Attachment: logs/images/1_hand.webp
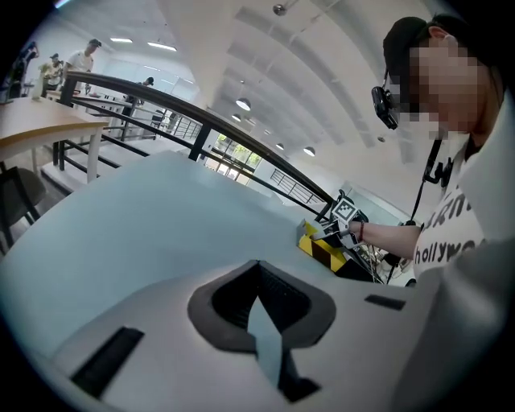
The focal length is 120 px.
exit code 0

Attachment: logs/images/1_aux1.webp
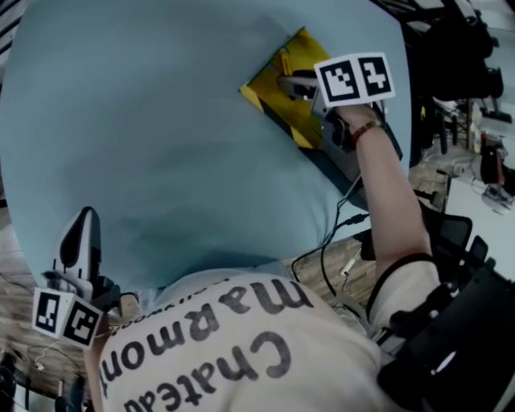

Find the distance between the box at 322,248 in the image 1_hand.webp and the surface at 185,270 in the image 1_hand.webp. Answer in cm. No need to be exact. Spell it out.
Thirty-eight centimetres

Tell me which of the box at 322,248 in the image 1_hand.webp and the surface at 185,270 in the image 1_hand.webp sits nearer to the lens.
The surface at 185,270 in the image 1_hand.webp

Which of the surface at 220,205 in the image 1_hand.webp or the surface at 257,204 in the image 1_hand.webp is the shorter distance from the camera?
The surface at 220,205 in the image 1_hand.webp

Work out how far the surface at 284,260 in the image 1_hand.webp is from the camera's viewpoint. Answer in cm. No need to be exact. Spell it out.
Twenty-eight centimetres

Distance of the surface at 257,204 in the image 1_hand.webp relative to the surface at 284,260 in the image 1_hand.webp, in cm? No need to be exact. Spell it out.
Twenty-nine centimetres

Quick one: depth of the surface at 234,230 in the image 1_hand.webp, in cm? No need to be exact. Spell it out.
Twenty-eight centimetres

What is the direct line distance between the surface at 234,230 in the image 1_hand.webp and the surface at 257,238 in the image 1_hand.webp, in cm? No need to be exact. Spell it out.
Seven centimetres

